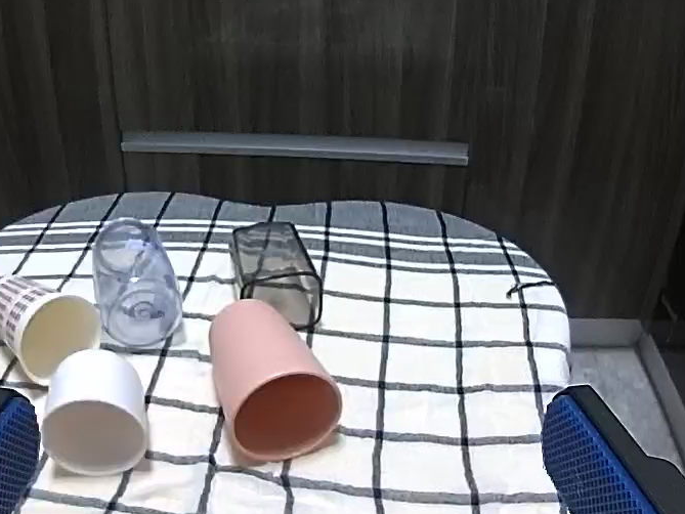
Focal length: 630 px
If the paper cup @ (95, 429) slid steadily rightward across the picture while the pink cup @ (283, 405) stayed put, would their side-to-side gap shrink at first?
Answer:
yes
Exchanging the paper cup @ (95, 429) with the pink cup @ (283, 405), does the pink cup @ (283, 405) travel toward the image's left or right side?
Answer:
left
